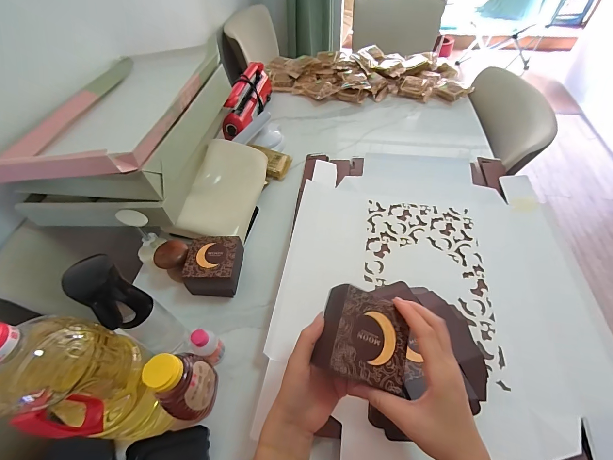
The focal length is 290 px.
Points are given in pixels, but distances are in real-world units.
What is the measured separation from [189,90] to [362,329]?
22.68 inches

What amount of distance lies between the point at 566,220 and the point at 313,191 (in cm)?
160.4

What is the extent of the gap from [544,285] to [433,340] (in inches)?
13.85

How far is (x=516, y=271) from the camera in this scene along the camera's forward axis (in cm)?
51.5

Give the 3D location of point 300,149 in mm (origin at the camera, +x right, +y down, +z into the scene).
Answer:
(-15, -222, 792)

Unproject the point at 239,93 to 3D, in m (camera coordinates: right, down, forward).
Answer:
(-0.188, -0.384, 0.812)

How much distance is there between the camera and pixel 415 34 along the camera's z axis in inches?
57.54

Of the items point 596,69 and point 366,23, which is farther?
point 596,69

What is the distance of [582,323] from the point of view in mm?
449

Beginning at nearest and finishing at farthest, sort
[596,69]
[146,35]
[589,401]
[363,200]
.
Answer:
1. [589,401]
2. [363,200]
3. [146,35]
4. [596,69]

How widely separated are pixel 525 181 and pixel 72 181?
0.968 meters

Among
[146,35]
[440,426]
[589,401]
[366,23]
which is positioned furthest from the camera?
[366,23]

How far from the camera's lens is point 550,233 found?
549 millimetres

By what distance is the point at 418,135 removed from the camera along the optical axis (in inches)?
31.83

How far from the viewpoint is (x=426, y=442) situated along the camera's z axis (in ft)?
0.861

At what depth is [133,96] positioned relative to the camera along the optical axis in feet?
2.580

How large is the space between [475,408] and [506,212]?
0.403 m

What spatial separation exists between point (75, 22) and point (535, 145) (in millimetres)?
1132

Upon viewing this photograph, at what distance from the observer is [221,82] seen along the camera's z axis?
0.706 meters

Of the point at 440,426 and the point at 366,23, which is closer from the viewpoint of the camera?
the point at 440,426

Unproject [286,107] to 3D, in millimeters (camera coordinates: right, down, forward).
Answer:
(-67, -410, 962)

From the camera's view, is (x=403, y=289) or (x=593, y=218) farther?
(x=593, y=218)

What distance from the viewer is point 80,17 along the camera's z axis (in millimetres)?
700
